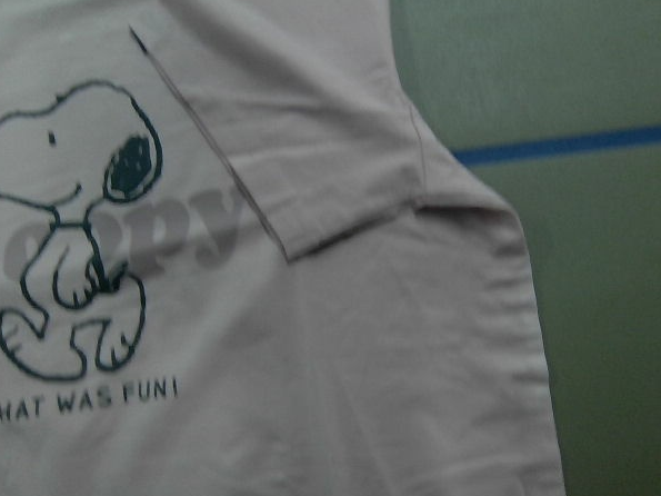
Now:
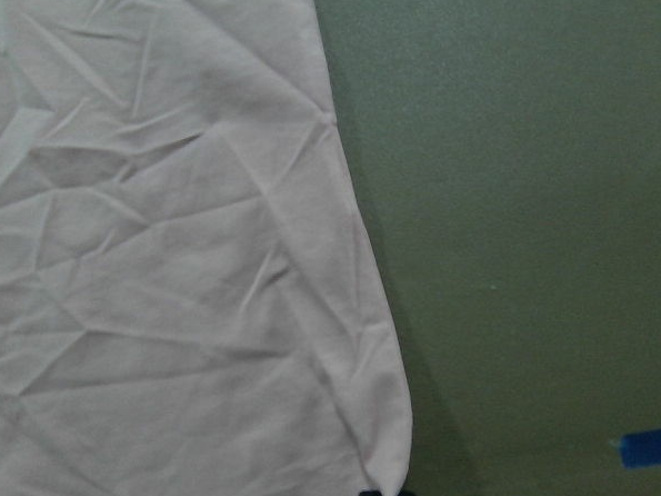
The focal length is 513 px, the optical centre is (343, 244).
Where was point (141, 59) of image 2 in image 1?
out of view
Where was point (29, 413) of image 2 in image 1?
out of view
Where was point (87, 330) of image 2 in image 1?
out of view
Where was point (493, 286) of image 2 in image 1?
out of view
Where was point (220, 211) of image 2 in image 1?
out of view
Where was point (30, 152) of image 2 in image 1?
out of view
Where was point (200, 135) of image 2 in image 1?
out of view
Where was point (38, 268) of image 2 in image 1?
out of view
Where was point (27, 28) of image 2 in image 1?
out of view
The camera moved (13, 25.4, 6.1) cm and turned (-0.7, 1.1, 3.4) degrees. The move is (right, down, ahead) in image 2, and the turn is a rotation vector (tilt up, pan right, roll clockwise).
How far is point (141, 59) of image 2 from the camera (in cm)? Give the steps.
Match in image 1: out of view, so can't triangulate
Depth ≈ 18.4 cm
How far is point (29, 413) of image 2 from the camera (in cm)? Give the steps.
Match in image 1: out of view, so can't triangulate
Depth ≈ 17.2 cm
